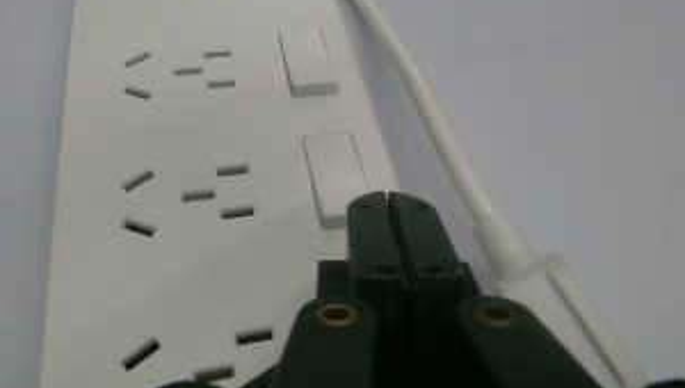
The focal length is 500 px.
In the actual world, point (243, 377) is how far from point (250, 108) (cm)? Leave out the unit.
7.4
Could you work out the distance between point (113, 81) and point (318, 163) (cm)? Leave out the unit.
6.5
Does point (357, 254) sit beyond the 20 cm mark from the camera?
no
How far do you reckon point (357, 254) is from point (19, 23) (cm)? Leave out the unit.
17.8
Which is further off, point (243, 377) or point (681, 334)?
point (681, 334)
